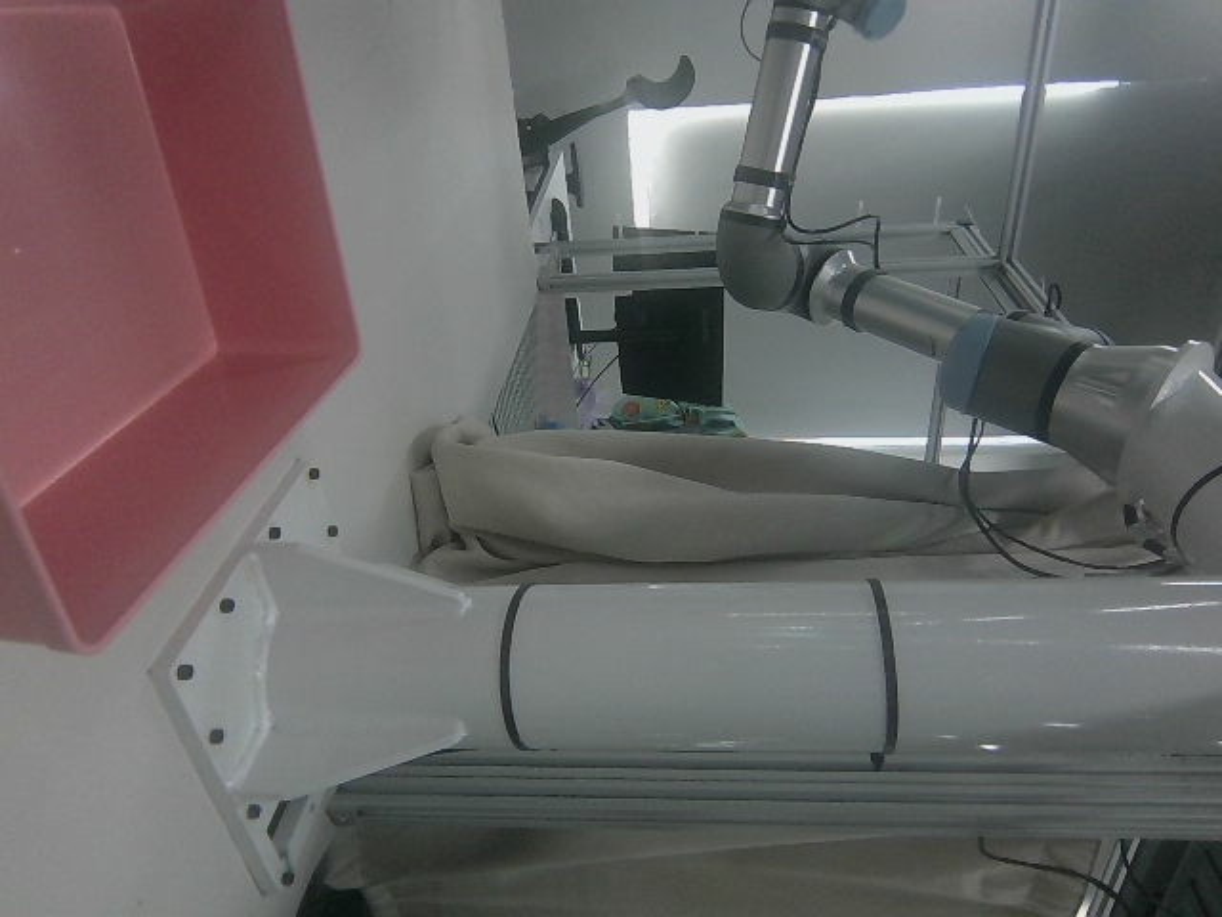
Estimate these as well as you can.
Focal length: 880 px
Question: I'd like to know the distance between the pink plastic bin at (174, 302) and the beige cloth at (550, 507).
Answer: 0.491 metres.

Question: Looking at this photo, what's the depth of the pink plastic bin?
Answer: 0.563 metres.

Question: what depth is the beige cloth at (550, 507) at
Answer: 0.979 metres.

